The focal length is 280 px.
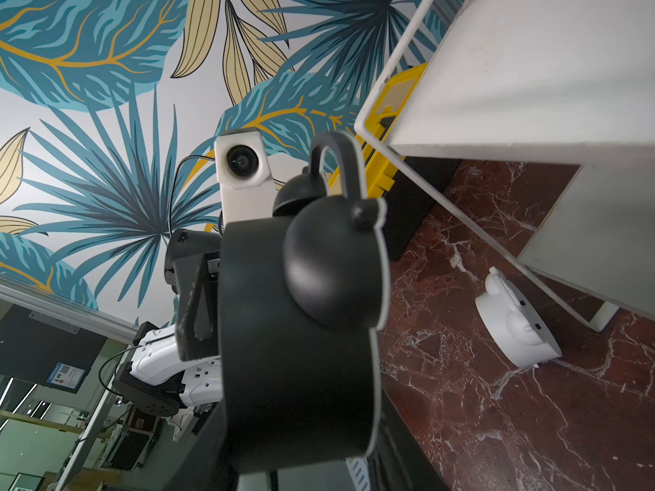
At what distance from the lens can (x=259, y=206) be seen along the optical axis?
191 millimetres

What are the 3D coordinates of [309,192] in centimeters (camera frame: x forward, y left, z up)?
(9.7, 0.7, 1.7)

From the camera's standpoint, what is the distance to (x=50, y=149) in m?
0.49

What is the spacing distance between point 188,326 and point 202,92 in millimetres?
578

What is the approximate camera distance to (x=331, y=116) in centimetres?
66.1

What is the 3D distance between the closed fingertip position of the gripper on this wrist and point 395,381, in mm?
461

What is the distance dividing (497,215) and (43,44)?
838 millimetres

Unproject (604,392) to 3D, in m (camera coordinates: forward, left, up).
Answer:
(0.312, -0.280, -0.140)

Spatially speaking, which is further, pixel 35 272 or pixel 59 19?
pixel 35 272

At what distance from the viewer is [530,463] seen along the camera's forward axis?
0.33m

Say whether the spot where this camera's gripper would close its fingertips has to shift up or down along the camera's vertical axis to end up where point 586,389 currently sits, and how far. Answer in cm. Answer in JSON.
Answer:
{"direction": "down", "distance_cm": 9.3}

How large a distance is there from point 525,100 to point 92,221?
72.8 centimetres

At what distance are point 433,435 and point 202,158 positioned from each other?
63.4cm

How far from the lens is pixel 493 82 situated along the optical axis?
0.424 feet

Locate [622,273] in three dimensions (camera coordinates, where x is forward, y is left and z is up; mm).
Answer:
(209, -199, -18)

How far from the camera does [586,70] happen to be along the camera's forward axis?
98mm

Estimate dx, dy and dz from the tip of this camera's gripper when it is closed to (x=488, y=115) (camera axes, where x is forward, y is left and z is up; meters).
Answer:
(0.028, -0.076, 0.101)

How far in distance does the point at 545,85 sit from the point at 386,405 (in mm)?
118

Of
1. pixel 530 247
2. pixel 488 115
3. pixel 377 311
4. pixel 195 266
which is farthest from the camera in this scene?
pixel 530 247

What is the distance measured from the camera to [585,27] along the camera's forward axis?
0.10 m

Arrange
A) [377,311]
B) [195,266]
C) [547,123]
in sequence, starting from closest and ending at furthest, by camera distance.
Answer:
[377,311] < [547,123] < [195,266]

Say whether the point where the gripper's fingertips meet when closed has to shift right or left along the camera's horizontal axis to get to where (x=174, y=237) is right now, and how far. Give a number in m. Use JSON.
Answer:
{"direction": "left", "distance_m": 0.144}

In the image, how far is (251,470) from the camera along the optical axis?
7.7 cm

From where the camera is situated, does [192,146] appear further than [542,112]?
Yes

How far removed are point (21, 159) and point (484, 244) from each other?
86.3 centimetres

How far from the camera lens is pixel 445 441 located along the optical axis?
402 mm

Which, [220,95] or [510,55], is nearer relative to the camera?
[510,55]
